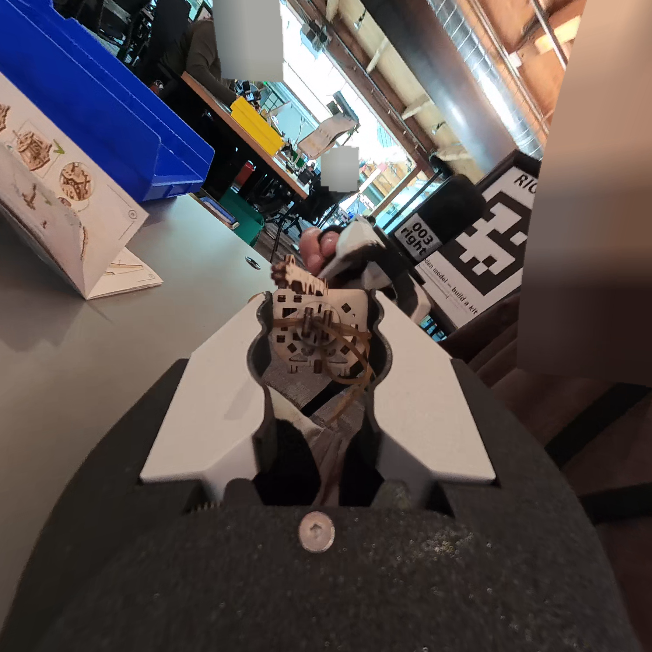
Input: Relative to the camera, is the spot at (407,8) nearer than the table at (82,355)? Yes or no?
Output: no
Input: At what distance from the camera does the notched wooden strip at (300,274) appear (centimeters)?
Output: roughly 14.3 cm
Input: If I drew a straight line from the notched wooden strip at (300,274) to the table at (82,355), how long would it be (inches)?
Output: roughly 6.8 in
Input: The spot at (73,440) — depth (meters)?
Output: roughly 0.164 m
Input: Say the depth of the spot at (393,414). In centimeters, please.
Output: roughly 7.6 cm
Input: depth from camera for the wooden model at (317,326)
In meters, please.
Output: roughly 0.135 m
